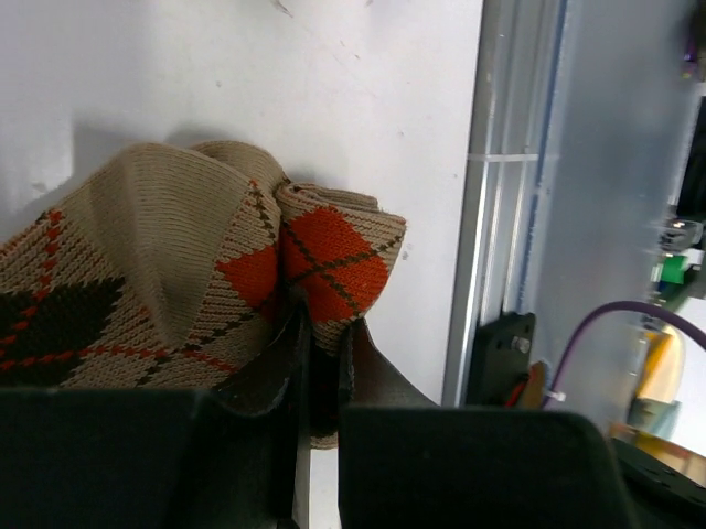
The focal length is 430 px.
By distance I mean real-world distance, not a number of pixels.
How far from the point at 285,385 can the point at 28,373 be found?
0.06 m

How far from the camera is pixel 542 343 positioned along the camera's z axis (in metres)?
0.35

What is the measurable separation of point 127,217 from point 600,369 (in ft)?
1.85

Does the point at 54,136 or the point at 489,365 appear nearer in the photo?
the point at 54,136

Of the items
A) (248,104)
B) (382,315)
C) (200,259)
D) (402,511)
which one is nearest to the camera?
(402,511)

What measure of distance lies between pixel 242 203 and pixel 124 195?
28 millimetres

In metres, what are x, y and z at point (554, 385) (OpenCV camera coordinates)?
(0.182, 0.106, 0.384)

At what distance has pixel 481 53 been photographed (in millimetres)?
213

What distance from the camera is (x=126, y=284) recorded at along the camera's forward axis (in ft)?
0.34

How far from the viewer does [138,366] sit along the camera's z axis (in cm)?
11.0

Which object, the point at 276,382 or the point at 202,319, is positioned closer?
the point at 276,382

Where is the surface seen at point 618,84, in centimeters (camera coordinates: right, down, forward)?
(21.9, -15.0, 35.0)

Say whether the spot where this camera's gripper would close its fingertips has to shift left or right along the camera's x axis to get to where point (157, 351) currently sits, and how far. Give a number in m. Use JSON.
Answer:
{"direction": "left", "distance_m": 0.044}

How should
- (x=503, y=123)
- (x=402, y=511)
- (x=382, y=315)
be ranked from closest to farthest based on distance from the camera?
(x=402, y=511)
(x=382, y=315)
(x=503, y=123)

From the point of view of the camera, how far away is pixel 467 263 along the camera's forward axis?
0.24m

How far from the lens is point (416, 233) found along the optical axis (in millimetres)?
206

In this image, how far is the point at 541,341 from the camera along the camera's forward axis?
35.2 cm

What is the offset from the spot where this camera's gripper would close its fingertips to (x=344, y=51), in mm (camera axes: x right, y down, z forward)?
(4, -95, 3)

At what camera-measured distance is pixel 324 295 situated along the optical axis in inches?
4.86

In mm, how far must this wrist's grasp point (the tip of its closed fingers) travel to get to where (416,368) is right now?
100

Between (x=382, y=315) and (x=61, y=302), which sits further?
(x=382, y=315)

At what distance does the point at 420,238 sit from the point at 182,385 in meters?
0.13

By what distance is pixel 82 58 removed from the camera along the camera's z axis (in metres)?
0.10

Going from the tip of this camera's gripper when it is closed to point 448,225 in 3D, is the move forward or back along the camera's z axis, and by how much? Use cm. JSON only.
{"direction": "forward", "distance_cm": 7.4}

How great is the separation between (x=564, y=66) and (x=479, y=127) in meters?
0.10

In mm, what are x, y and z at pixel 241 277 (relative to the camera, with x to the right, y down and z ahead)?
(-30, 3, 117)
